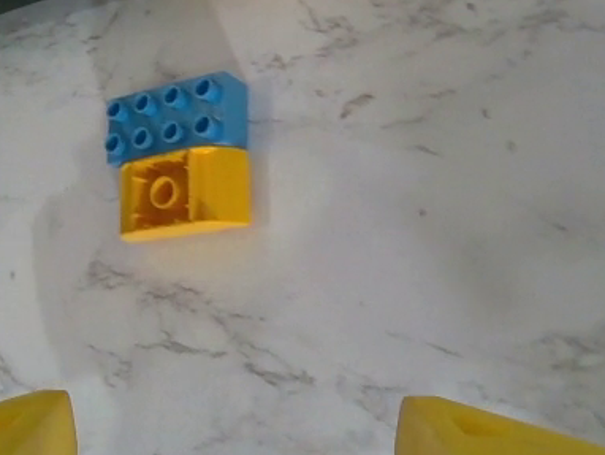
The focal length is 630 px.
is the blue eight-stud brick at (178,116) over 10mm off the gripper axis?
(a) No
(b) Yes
(b)
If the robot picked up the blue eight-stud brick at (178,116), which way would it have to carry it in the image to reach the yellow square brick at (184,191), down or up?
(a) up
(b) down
(b)
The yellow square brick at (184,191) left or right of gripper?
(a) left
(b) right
(a)
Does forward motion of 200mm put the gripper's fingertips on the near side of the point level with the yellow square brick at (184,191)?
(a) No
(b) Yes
(a)
